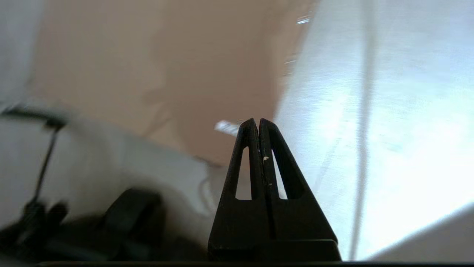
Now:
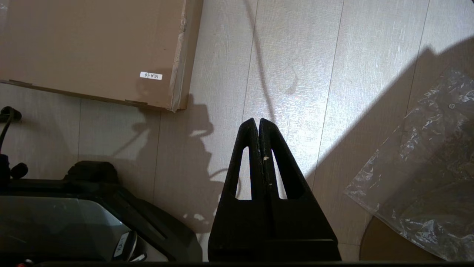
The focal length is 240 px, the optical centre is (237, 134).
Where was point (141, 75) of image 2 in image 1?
[219, 127]
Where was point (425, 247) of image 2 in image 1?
out of view
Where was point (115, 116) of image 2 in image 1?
hidden
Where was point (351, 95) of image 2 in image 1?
out of view
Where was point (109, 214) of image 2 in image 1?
out of view
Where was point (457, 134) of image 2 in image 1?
out of view
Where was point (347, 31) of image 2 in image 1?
out of view
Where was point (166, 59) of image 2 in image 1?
[256, 110]
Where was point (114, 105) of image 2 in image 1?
hidden
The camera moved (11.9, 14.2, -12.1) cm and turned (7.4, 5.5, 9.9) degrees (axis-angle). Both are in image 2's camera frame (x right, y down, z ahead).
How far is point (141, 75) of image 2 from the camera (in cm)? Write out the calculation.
Same point in image 1: (219, 127)
Lens distortion: small
Corrected for the turn = (219, 127) rotated by (-7.4, -5.5, -9.9) degrees = (197, 163)
Parallax in y = 163 - 75 = 88 px
Pixels from centre = 163 - 134 = 29 px
Depth = (focal length * move down - pixels from centre * move ahead) / parallax = (240 * 14.2 - 29 * (-12.1)) / 88 = (3408 - (-350.9)) / 88 = 3758.9 / 88 = 42.7 cm
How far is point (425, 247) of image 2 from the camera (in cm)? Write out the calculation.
Same point in image 1: out of view, so can't triangulate
Estimated depth ≈ 55.7 cm
